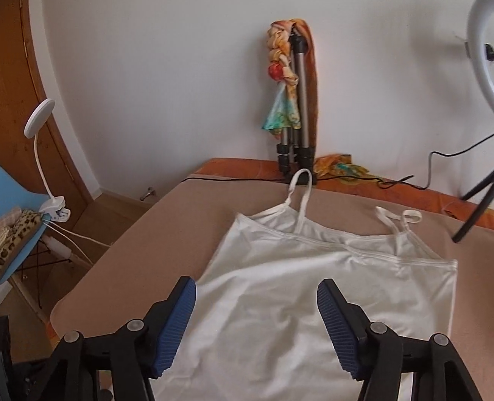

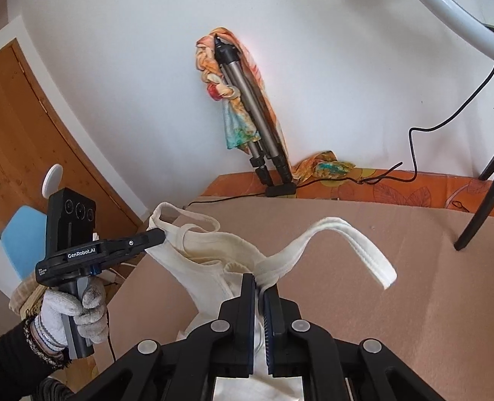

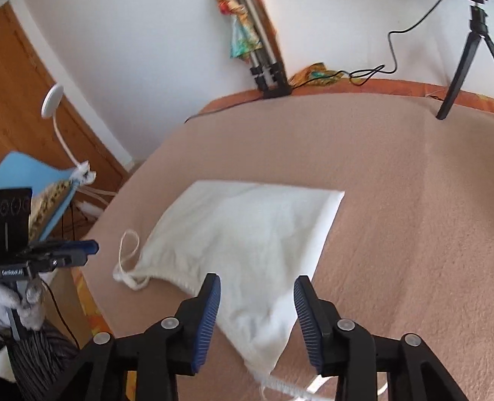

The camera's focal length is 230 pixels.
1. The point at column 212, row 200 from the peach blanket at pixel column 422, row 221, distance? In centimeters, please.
23.9 cm
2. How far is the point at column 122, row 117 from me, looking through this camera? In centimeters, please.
119.3 cm
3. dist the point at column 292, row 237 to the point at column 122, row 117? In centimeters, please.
136.2 cm
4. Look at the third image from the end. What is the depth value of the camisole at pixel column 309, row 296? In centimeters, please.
27.0 cm
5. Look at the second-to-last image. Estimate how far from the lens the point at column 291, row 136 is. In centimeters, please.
45.2 cm
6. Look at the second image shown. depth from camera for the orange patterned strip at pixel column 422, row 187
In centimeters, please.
29.5 cm
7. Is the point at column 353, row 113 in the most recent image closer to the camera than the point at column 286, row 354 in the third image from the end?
No
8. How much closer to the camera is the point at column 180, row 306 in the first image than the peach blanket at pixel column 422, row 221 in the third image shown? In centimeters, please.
7.7 cm
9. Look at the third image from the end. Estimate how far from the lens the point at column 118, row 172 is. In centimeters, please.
105.9 cm
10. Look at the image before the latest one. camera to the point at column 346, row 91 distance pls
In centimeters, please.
31.7 cm
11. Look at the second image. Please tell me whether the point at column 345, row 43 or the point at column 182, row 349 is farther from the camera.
The point at column 345, row 43
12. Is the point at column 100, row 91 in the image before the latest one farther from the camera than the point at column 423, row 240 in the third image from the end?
Yes
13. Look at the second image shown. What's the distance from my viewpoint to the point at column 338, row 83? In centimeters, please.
31.4 cm
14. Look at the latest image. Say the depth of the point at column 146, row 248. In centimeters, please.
28.8 cm
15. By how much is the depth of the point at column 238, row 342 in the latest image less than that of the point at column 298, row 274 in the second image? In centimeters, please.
13.4 cm
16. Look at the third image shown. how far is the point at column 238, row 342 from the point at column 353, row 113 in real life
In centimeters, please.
34.0 cm
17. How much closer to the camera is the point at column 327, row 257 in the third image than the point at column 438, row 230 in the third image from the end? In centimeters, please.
12.5 cm
